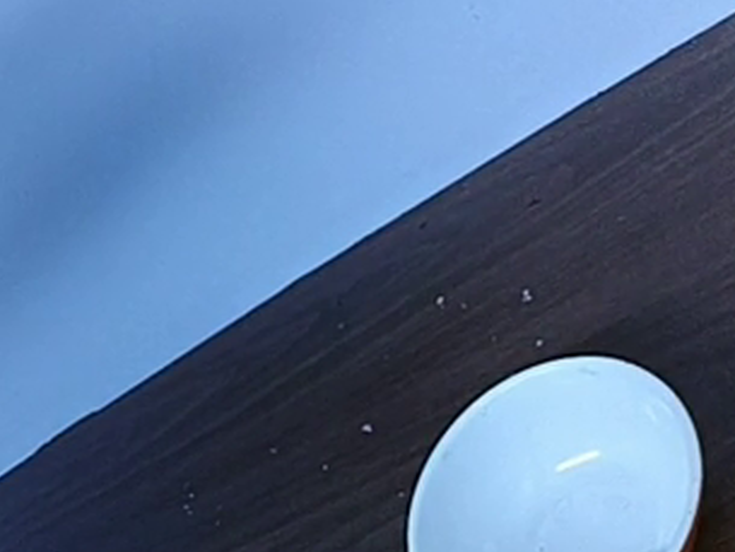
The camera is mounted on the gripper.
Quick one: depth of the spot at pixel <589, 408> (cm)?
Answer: 31.3 cm
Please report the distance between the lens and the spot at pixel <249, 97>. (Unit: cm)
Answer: 49.6 cm
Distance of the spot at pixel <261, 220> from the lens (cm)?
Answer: 55.2 cm
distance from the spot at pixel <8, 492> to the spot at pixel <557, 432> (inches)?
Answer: 21.1 in
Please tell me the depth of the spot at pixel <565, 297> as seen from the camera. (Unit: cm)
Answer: 41.5 cm
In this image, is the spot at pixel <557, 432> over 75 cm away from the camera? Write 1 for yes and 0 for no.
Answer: 0
